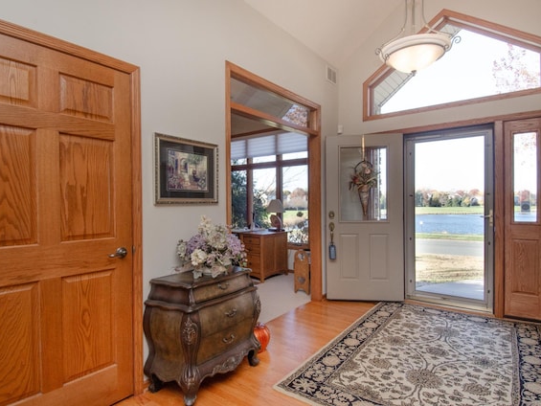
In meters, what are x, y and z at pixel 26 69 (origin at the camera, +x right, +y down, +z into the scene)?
(-1.32, -0.72, 1.73)

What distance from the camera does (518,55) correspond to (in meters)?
3.57

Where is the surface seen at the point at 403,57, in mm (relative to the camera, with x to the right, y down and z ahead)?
(1007, -1098, 2454)

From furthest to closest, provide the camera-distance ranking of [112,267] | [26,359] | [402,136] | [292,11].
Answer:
[402,136] > [292,11] > [112,267] > [26,359]

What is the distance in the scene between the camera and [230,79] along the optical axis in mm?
2977

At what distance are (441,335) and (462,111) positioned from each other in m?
2.52

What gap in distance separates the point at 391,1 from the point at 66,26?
3.72 m

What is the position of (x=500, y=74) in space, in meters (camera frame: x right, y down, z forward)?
(2.58, -1.45, 3.66)

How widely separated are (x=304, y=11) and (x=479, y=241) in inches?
132

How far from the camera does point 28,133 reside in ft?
5.71

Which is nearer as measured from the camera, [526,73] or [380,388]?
[380,388]

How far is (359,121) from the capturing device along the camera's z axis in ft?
14.8

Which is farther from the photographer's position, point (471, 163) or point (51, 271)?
point (471, 163)

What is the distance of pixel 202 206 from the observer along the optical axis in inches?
106

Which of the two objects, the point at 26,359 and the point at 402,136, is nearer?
the point at 26,359

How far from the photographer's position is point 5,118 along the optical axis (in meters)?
1.65

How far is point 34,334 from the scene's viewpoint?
1.75 metres

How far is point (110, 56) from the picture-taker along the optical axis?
207 centimetres

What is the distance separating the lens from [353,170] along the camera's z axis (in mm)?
4383

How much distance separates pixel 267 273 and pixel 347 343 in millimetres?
2624

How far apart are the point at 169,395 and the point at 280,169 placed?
15.0 feet

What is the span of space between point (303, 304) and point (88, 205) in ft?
9.83

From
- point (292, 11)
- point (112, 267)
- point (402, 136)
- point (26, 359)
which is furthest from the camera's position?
point (402, 136)
